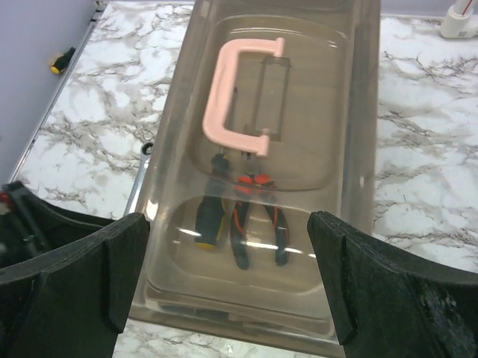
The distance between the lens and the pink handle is 25.6 centimeters.
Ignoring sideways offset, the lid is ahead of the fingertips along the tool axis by 10.4 centimeters.
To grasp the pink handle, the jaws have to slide left.
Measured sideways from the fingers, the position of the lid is 2.2 centimeters right.
